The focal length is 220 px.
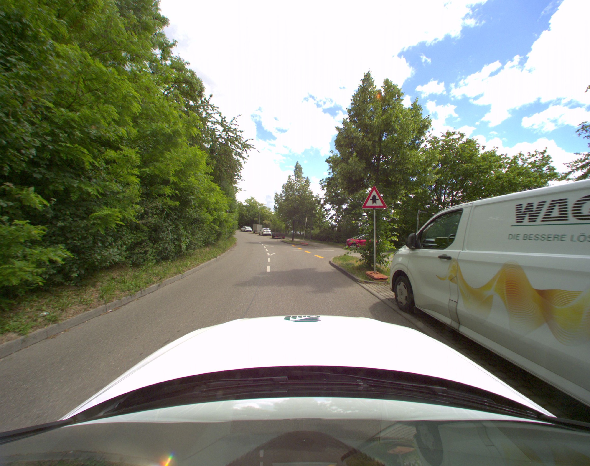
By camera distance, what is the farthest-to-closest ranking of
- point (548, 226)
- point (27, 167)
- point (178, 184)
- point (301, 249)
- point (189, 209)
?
point (301, 249)
point (189, 209)
point (178, 184)
point (27, 167)
point (548, 226)

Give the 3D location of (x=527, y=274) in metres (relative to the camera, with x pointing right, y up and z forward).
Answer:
(2.01, -0.38, 1.94)

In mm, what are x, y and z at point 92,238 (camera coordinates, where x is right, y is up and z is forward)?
(-3848, -132, 4117)

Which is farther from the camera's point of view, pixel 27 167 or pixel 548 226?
pixel 27 167

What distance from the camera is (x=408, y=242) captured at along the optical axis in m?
3.83

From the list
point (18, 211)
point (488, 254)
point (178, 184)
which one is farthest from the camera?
point (178, 184)

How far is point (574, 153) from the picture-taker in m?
13.1

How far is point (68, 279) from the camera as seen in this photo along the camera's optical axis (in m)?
3.93

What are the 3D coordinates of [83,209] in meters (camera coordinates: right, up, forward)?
(-3.93, 0.40, 4.03)

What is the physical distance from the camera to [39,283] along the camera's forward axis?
353cm

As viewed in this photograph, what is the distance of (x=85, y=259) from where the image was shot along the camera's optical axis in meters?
4.26

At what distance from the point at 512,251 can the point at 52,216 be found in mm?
6463

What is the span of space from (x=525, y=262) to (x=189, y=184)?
7765 mm

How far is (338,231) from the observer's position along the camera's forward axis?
93.4 feet

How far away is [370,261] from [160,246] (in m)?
7.18

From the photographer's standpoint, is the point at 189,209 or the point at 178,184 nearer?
the point at 178,184

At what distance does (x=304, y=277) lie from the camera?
7323 mm

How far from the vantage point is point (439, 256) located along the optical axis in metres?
3.05

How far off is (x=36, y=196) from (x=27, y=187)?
0.46 ft

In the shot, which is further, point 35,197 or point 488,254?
point 35,197

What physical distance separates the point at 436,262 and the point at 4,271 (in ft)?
18.8

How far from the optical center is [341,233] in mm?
26404

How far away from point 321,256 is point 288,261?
304 centimetres
